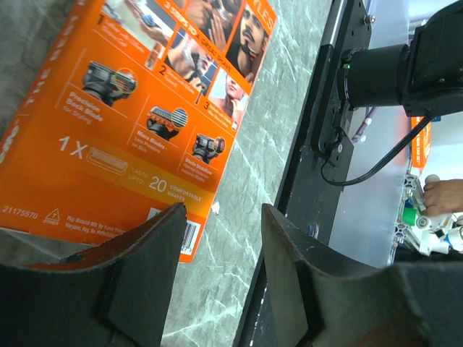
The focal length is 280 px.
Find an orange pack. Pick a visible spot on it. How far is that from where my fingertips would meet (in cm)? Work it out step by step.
Where the fingertips would meet: pixel (219, 209), depth ≈ 14.9 cm
Orange pack: pixel (124, 126), depth ≈ 12.2 cm
Ahead = object depth - fingertip depth = 12.2 - 14.9 = -2.7 cm
Right of the fingertips ≈ -4.0 cm
Down from the fingertips ≈ -3.9 cm
Total distance = sqrt(ahead^2 + right^2 + down^2) = sqrt((-2.7)^2 + (-4.0)^2 + (-3.9)^2) = 6.2 cm
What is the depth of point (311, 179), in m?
0.304
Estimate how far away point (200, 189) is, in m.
0.157
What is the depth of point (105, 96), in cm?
11.4
